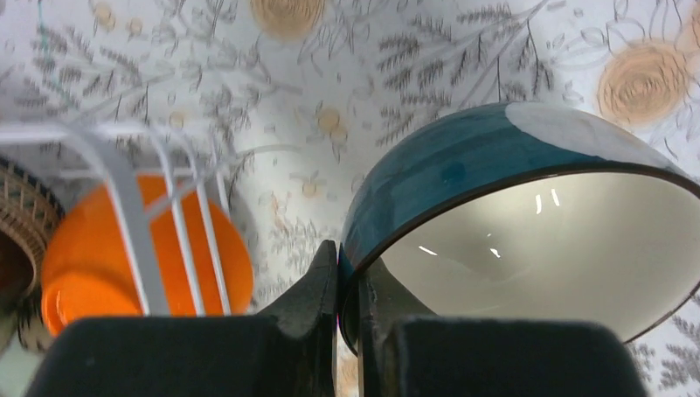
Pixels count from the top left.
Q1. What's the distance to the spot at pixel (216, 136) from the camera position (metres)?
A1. 0.226

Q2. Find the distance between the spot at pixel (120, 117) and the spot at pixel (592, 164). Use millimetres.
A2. 249

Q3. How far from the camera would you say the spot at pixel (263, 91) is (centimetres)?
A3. 21.3

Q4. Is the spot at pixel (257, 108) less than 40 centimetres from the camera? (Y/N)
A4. Y

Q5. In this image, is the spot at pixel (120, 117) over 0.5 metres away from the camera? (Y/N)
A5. N

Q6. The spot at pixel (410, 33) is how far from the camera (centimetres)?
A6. 19.1

